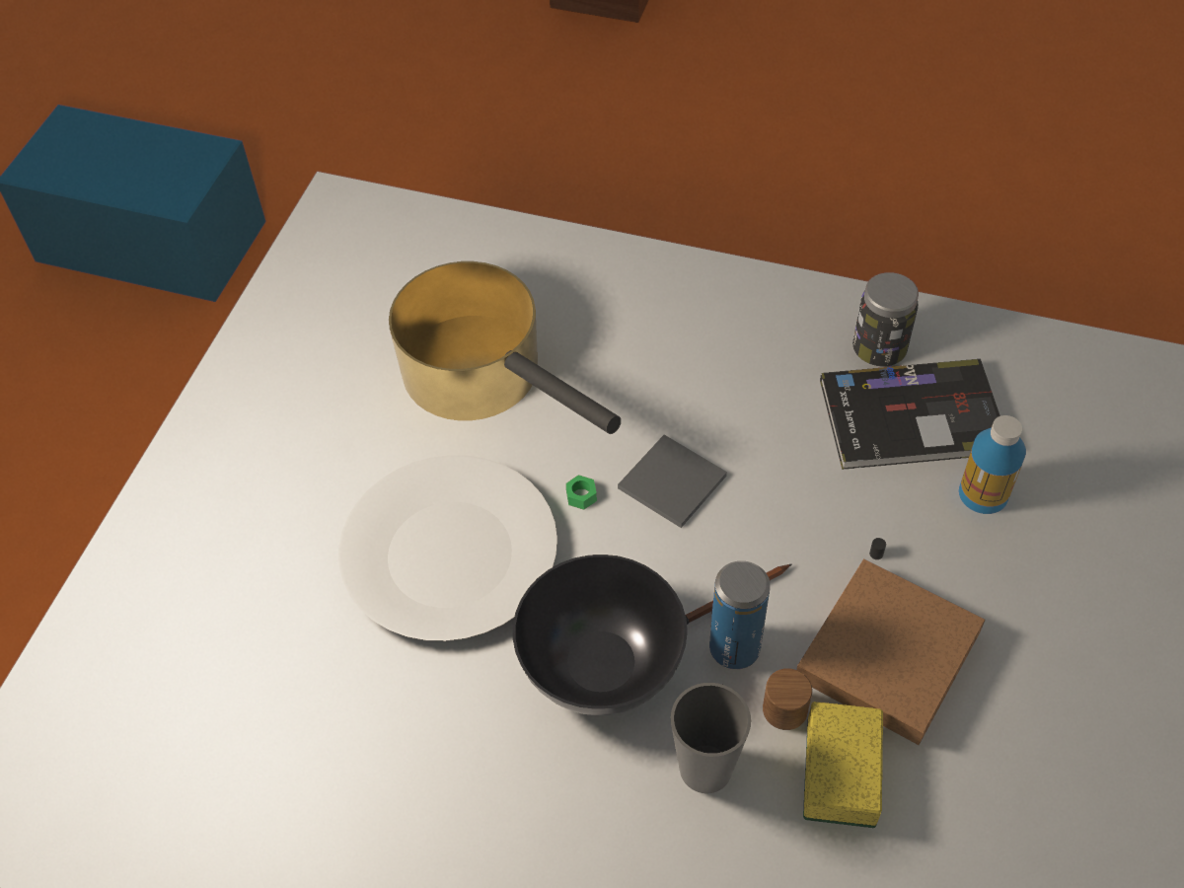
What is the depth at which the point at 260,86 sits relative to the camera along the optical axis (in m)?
3.296

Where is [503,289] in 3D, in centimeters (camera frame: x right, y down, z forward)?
(-10.6, -18.6, 165.9)

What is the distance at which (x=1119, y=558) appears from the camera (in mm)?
1486

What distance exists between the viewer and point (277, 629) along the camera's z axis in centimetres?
146.0

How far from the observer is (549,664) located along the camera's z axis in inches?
55.66

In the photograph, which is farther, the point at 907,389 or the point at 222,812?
the point at 907,389

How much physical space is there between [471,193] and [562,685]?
1852mm

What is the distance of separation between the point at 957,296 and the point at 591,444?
1.487m

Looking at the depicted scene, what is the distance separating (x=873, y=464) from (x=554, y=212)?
1.596m

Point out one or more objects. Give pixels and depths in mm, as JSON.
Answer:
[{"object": "tile", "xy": [672, 481], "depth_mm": 1551}, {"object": "nut", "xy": [577, 485], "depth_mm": 1552}]

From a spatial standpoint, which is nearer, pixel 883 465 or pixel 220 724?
pixel 220 724

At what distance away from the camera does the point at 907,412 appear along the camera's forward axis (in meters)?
1.592

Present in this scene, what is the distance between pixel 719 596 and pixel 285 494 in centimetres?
53.6

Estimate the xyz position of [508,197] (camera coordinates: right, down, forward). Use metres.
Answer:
(-0.184, -0.544, 3.047)

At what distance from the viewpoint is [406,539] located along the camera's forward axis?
1.519m

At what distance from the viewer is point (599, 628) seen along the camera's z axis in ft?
4.745

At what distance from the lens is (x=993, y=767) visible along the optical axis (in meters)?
1.350

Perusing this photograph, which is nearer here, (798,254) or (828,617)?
(828,617)
